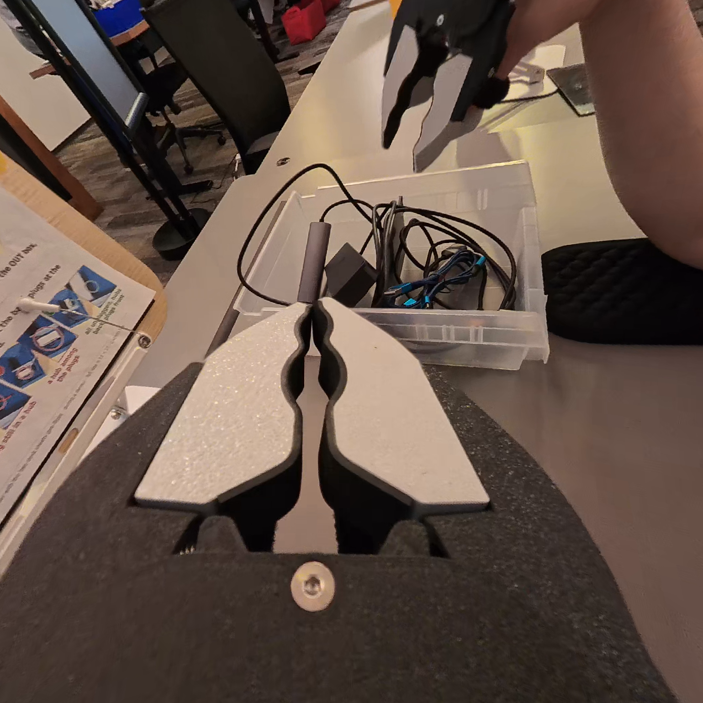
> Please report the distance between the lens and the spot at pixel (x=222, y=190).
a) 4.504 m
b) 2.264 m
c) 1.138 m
b) 2.264 m
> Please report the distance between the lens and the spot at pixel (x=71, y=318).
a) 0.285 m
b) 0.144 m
a) 0.285 m
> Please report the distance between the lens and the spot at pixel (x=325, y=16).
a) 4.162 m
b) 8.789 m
a) 4.162 m
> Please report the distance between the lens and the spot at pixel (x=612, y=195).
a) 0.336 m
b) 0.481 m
b) 0.481 m
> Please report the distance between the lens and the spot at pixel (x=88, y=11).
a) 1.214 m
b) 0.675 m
b) 0.675 m
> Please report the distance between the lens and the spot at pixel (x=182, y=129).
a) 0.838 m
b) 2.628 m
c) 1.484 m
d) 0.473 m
b) 2.628 m
